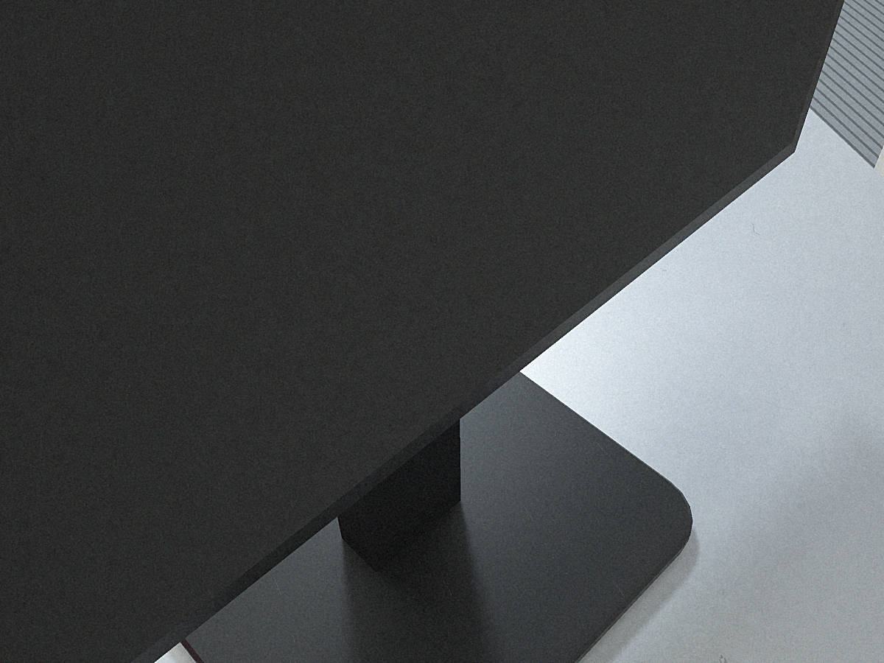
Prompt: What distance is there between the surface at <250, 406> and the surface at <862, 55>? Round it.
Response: 81 inches

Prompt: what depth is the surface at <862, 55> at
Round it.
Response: 77 inches

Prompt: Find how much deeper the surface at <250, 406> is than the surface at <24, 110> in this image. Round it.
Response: 4 inches

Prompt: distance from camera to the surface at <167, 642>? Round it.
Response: 12 inches

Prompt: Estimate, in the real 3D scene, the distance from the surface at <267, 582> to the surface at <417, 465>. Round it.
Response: 4 inches

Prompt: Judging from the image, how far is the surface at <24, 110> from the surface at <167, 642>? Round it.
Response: 8 inches

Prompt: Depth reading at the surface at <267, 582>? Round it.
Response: 16 inches

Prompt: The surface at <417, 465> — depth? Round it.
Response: 15 inches

